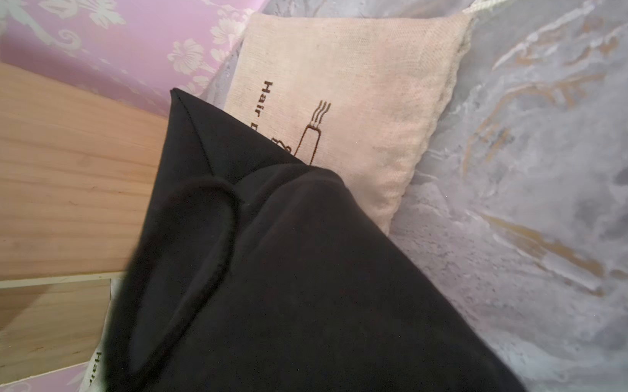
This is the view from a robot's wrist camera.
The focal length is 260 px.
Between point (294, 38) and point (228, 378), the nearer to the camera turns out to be point (228, 378).
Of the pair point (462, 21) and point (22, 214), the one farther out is point (22, 214).
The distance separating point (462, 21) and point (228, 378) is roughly eighteen centimetres.
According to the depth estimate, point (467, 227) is thirteen centimetres from the camera.
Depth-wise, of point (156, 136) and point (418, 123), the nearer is point (418, 123).
